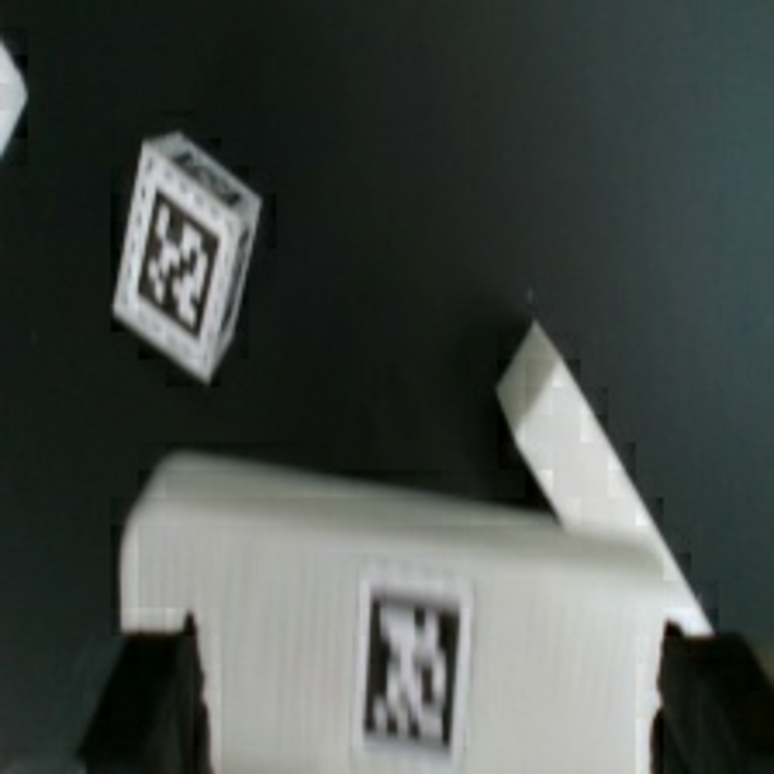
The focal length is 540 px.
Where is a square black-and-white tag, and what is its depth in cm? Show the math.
Pixel: (412, 630)
Opposite edges: (357, 664), (467, 670)
Size in the image = √((467 - 357)² + (670 - 664)²) = 110 px
Real size ≈ 2.4 cm
Depth = focal length · real size / size in the image = 540 · 2.4 / 110 = 11.8 cm
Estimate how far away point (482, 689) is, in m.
0.120
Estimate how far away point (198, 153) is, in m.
0.187
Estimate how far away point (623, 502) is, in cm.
18.3
